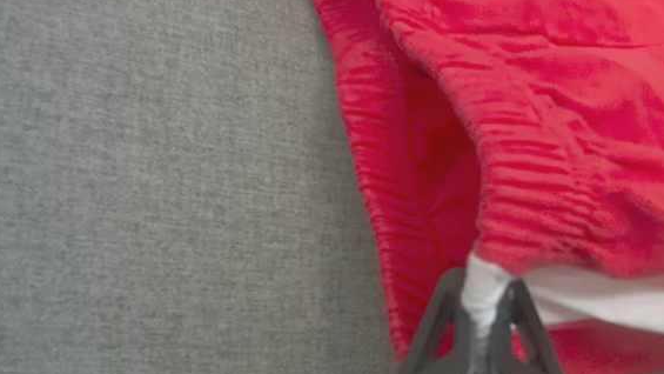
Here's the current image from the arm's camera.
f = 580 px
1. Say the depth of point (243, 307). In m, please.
0.142 metres
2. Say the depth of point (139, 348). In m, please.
0.133 metres
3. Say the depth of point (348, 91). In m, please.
0.167 metres
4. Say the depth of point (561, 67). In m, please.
0.173 metres
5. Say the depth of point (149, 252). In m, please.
0.140 metres
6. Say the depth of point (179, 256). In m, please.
0.141 metres
